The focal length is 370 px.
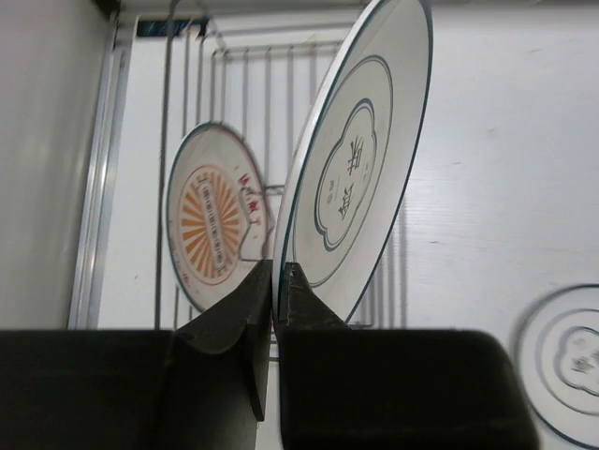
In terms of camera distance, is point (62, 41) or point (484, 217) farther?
point (62, 41)

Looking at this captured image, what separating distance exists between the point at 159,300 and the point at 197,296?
0.183 metres

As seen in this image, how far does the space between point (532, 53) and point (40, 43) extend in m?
0.621

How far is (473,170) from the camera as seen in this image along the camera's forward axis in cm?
45.8

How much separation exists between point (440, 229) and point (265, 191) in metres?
0.224

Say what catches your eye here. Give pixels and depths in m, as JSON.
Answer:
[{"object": "grey-rimmed plate", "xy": [360, 169], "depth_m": 0.194}, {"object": "orange-patterned plate", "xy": [213, 230], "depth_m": 0.383}]

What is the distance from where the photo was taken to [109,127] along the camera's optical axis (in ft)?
1.768

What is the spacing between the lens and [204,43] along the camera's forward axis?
522mm

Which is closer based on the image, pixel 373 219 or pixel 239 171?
pixel 373 219

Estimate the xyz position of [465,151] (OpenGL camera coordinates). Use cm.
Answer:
(21.9, 9.7, -46.1)

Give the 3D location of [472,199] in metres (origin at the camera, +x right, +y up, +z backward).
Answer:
(0.223, 0.036, -0.454)

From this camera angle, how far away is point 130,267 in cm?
50.0

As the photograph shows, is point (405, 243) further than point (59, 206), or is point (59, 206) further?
point (59, 206)

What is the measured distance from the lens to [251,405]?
3.29 inches

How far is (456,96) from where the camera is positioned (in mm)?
470

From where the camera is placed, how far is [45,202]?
0.489 m

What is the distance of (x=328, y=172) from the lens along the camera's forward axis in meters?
0.162

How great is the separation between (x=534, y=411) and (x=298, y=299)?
0.461 meters
